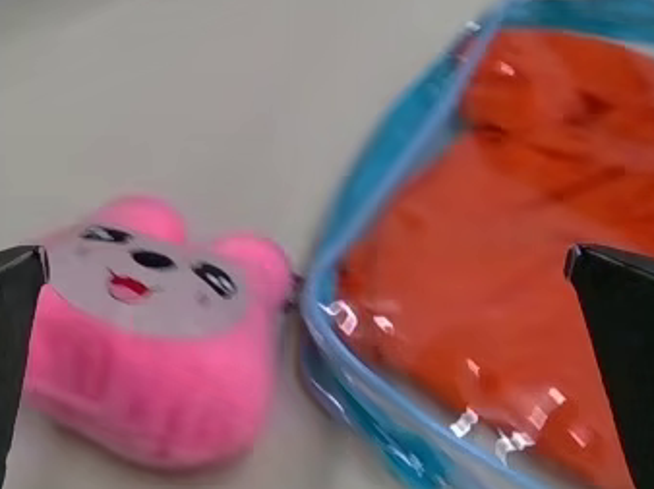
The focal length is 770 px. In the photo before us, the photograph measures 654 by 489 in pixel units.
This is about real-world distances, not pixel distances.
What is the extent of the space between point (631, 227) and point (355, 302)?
0.109 metres

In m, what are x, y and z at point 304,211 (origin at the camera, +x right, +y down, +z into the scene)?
(-0.010, -0.014, 0.314)

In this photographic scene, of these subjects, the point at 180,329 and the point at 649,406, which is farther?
the point at 180,329

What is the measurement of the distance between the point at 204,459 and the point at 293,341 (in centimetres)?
6.1

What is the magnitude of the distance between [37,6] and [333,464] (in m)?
0.316

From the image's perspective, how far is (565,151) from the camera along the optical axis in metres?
0.316

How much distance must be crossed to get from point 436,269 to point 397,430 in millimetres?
62

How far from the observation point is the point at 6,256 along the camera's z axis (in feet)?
0.300

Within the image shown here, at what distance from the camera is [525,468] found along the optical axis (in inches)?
9.20

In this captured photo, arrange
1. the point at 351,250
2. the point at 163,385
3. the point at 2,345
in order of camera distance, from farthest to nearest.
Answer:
the point at 351,250, the point at 163,385, the point at 2,345

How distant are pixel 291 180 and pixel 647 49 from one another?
0.208 meters

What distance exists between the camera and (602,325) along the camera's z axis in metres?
0.099

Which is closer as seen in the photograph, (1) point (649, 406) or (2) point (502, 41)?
(1) point (649, 406)

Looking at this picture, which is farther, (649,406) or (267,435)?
(267,435)

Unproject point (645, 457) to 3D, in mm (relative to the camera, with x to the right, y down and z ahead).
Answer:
(35, 23, 90)

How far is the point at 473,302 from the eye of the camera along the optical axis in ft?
0.864

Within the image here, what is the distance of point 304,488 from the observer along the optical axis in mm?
236

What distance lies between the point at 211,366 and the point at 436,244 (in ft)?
0.344

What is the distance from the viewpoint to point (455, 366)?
0.810 feet

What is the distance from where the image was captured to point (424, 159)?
1.030 feet

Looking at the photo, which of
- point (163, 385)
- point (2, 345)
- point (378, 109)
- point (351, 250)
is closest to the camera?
point (2, 345)

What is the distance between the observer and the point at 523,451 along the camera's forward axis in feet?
0.772

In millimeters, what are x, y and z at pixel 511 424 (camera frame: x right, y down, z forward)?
(54, 53, 238)
